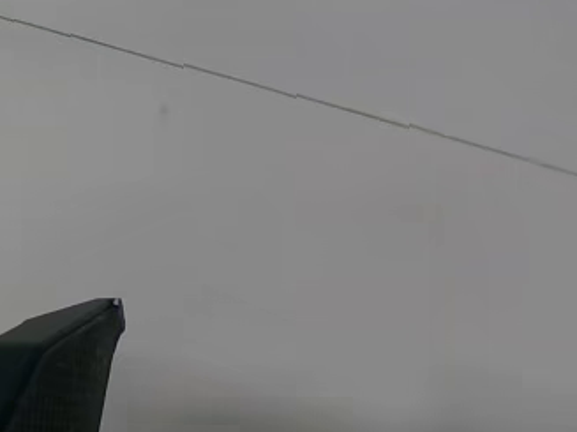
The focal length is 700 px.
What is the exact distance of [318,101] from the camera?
0.230m

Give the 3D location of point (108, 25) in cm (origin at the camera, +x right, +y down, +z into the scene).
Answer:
(-5.7, -6.0, 22.3)

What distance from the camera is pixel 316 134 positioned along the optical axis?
0.219 meters

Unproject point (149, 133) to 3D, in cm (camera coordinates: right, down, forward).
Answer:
(-4.0, -2.3, 20.0)

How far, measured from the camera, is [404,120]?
23.5 centimetres

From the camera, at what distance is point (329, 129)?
22.2 centimetres

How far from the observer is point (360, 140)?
0.732 ft

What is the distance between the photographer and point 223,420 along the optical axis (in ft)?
0.478

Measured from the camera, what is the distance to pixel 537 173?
23.7 cm

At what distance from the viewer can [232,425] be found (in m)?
0.145

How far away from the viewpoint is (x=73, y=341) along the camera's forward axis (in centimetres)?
8.2

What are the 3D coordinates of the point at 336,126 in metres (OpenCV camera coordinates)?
(0.015, -0.028, 0.224)
